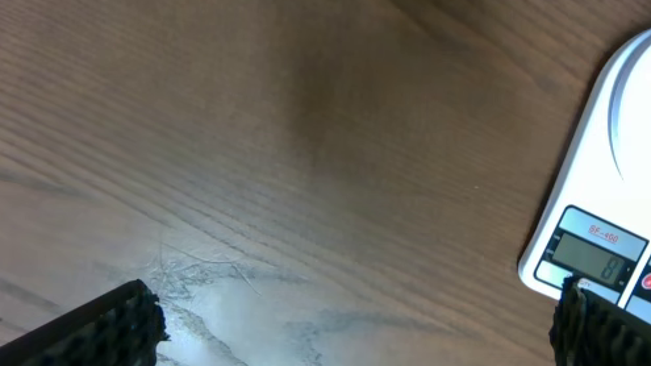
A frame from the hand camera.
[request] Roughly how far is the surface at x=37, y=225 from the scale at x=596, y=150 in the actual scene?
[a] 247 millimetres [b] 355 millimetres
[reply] [b]
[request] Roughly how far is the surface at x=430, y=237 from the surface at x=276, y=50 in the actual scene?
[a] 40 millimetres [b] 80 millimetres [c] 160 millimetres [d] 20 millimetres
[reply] [c]
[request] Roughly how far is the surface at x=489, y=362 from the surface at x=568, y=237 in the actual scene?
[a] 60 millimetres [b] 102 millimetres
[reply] [b]
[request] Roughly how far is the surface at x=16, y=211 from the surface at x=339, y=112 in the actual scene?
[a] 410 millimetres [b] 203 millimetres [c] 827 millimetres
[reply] [b]
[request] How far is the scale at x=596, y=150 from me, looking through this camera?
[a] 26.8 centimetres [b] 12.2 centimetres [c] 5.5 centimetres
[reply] [a]
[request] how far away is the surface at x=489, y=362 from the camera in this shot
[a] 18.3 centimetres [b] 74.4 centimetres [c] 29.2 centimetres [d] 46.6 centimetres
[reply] [c]
